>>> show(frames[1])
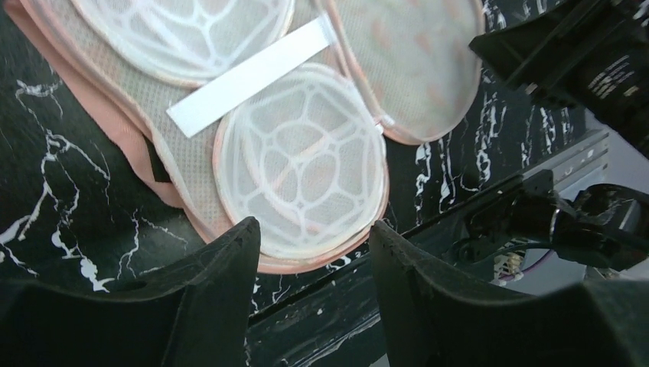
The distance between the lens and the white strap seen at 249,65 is 22.7 cm.
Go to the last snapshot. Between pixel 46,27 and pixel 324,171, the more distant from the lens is pixel 324,171.
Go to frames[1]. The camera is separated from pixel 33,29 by 18.1 cm.
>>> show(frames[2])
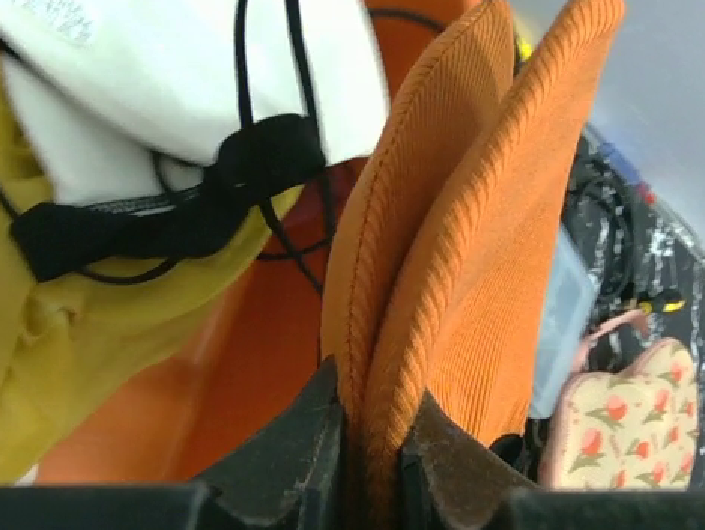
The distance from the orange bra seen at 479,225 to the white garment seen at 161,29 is 15.5 cm.
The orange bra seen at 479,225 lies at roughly 11.8 cm from the camera.
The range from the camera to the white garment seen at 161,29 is 22.4 cm.
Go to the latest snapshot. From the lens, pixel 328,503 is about 6.8 cm away.
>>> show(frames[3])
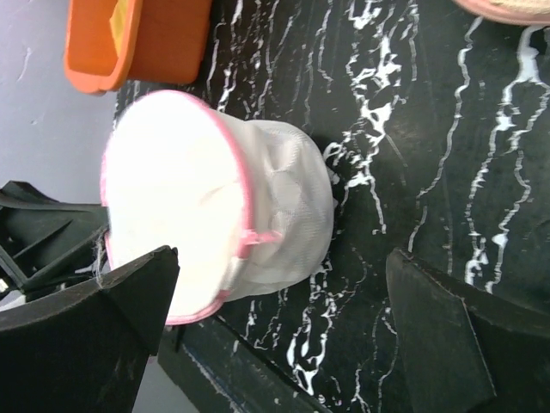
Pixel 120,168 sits 28.1 cm from the camera.
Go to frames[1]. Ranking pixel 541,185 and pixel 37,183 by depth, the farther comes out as pixel 541,185.
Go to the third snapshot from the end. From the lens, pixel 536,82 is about 28.9 cm away.
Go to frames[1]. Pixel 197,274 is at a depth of 8.3 cm.
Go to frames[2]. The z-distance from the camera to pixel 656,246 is 73.7 cm.
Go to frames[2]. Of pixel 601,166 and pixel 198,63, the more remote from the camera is pixel 601,166.
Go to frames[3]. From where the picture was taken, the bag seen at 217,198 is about 22.9 cm away.
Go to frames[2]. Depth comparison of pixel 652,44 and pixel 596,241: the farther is pixel 596,241.
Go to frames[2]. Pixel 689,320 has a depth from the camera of 79.9 cm.
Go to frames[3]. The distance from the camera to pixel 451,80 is 23.7 cm.
